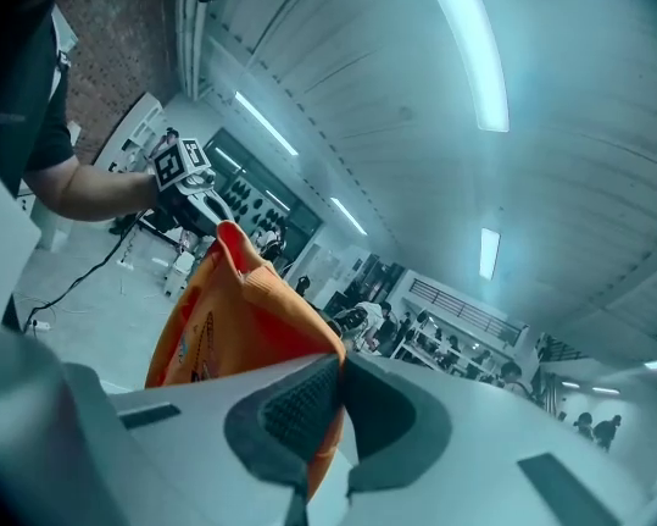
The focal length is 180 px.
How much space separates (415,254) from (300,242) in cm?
314.7

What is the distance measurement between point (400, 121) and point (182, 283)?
2.98 metres

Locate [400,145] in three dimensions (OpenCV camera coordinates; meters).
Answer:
(0.748, -1.252, 1.678)

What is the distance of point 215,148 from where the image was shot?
11.045 feet

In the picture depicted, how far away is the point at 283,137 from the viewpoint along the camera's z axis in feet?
7.38

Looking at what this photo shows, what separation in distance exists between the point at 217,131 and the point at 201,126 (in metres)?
0.34

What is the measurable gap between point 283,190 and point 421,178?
364.6 centimetres

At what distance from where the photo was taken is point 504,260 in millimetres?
1985

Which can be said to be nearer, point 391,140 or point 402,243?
point 391,140

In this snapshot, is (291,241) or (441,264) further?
(291,241)

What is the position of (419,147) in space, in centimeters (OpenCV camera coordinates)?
(89.3, -116.1, 152.6)

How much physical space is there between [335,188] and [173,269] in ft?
10.23

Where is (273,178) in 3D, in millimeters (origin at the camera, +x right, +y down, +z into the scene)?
(-1409, -2130, 4381)

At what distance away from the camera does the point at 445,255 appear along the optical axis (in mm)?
3081

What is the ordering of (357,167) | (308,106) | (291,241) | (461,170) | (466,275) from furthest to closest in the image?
(291,241)
(466,275)
(357,167)
(308,106)
(461,170)

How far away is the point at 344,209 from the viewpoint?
3.31 metres

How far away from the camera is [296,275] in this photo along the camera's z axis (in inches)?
198.12

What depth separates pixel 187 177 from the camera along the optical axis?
10.01 inches

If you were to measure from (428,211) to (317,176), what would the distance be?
2.35 metres

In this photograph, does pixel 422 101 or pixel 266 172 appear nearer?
pixel 422 101

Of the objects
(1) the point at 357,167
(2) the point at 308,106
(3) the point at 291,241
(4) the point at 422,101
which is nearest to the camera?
(4) the point at 422,101

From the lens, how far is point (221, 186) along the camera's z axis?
373.7 centimetres

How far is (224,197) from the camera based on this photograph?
12.654ft
